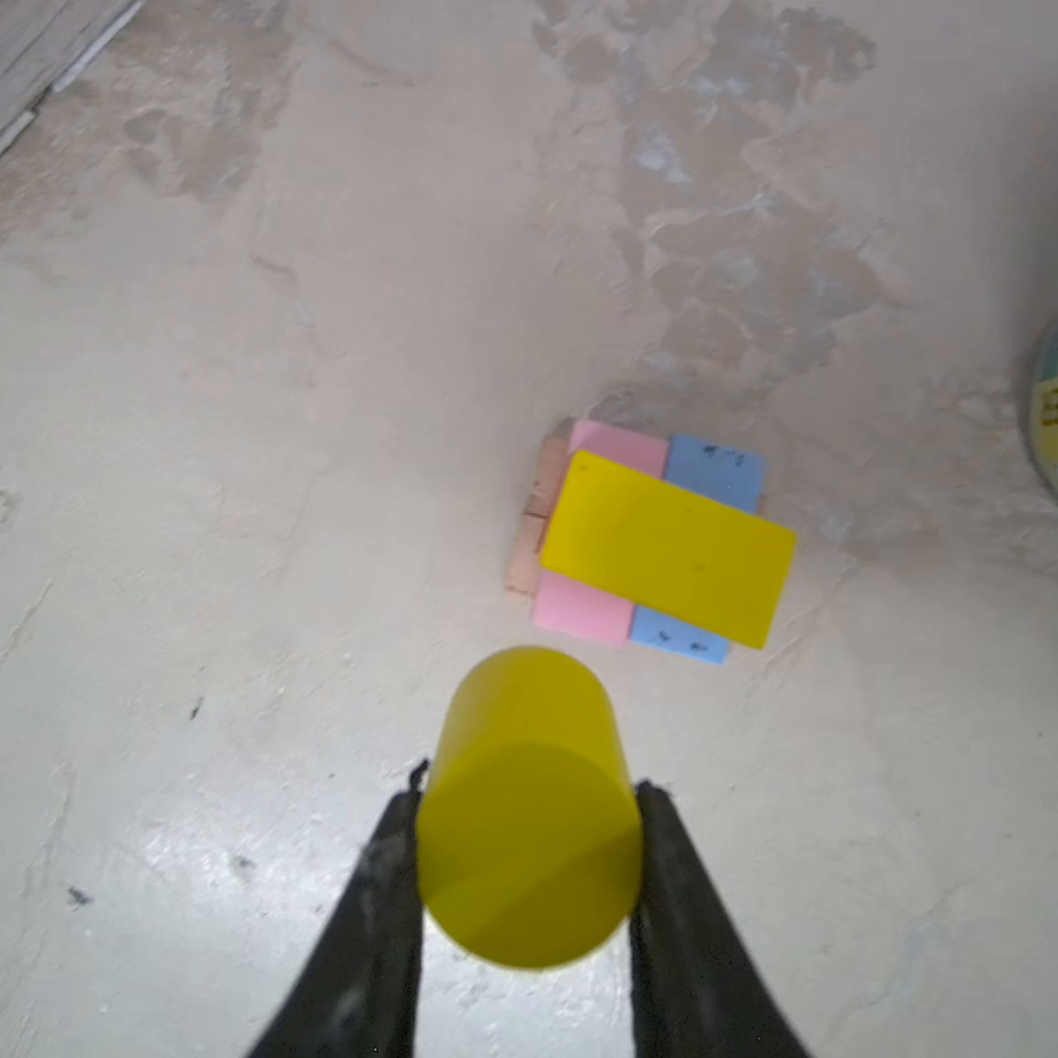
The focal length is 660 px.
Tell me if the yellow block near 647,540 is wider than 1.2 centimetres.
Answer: Yes
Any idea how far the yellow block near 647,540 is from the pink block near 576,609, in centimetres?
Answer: Roughly 3.9 centimetres
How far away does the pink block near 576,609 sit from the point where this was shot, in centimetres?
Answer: Roughly 19.4 centimetres
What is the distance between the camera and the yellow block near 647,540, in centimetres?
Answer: Roughly 16.7 centimetres
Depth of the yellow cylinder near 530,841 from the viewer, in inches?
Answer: Roughly 3.3 inches
